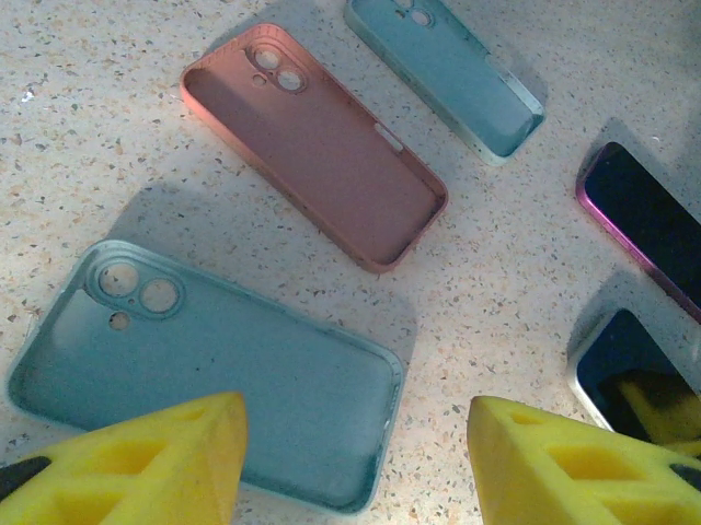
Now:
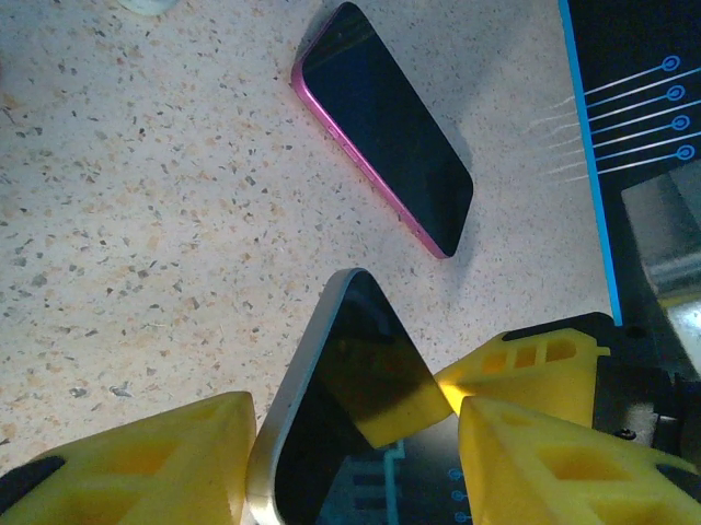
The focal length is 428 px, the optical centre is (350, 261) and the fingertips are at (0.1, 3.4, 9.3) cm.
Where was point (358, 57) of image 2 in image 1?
[624, 176]
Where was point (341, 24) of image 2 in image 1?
[607, 156]
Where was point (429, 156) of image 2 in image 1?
[697, 254]
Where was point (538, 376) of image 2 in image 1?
out of view
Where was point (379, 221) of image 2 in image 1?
[649, 293]
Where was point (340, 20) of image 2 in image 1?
[605, 154]
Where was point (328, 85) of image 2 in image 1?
[602, 196]
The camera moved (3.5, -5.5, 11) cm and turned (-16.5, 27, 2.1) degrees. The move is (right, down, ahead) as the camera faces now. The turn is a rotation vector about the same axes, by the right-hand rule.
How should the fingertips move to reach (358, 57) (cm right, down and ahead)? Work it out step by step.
In image 1: (624, 176)
Lens distortion: too large to triangulate
Estimated depth ≈ 22.1 cm
Right of the camera ≈ 0.4 cm
Down from the camera ≈ -10.7 cm
From the fingertips = (right, down, depth) − fingertips = (0.4, -10.7, 22.1) − (0.1, 3.4, 9.3) = (0.3, -14.1, 12.8) cm
Is that point where the fingertips would close? no
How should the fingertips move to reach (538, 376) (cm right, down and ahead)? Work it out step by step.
In image 1: out of view, so can't triangulate
Estimated depth ≈ 14.1 cm
Right of the camera = (x − centre x) × depth ÷ focal length = (538 − 350) × 14.1 ÷ 428 = 6.2 cm
Down from the camera = (y − centre y) × depth ÷ focal length = (376 − 261) × 14.1 ÷ 428 = 3.8 cm
From the fingertips = (right, down, depth) − fingertips = (6.2, 3.8, 14.1) − (0.1, 3.4, 9.3) = (6.1, 0.4, 4.8) cm
Is that point where the fingertips would close? no
